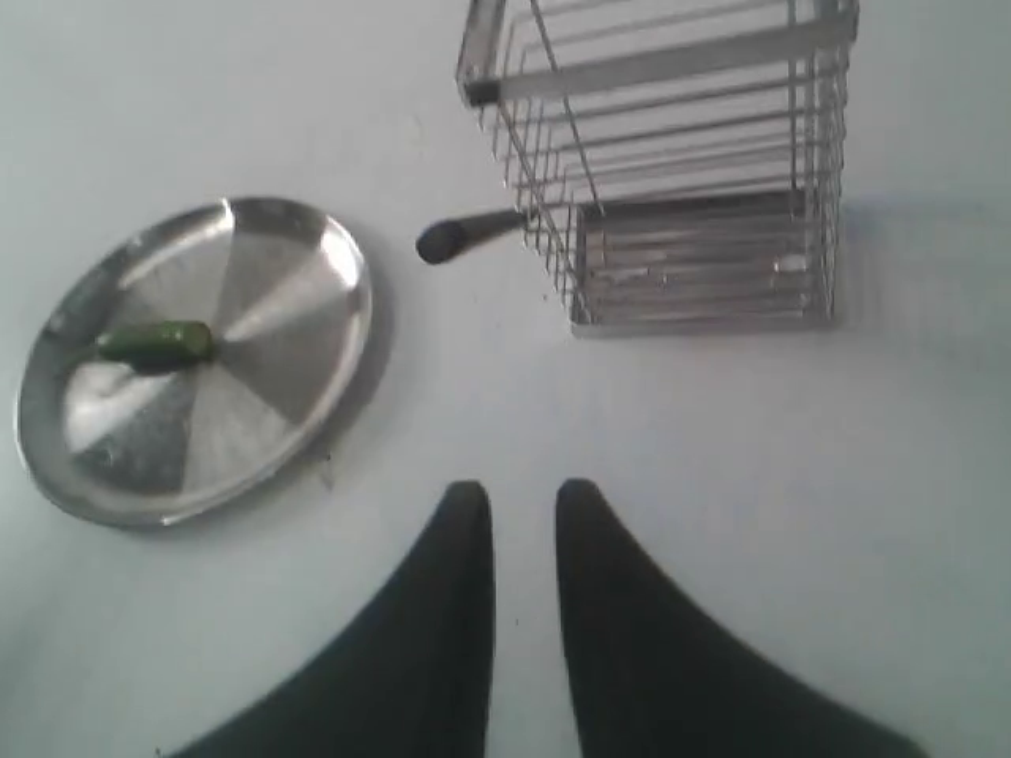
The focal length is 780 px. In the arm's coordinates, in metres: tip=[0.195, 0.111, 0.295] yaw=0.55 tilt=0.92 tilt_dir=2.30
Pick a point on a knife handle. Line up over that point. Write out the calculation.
Knife handle: pixel (466, 236)
Spot straight below the gripper: (631, 734)
Error right in the picture ~ -0.090 m
Error up in the picture ~ 0.319 m
Picture right, in the arm's axes = (cos(yaw), sin(yaw)) = (cos(0.55), sin(0.55)) = (0.853, 0.523)
Picture up, in the arm's axes = (-sin(yaw), cos(yaw)) = (-0.523, 0.853)
Move = error right * picture right + error up * picture up = -0.090 * (0.853, 0.523) + 0.319 * (-0.523, 0.853) = (-0.244, 0.225) m
Goal = tip + move = (0.195, 0.111) + (-0.244, 0.225) = (-0.049, 0.336) m
Distance to move = sqrt((-0.244)**2 + 0.225**2) = 0.332 m
Lined up to begin with (within 0.02 m)? 0.332 >= 0.02, so no
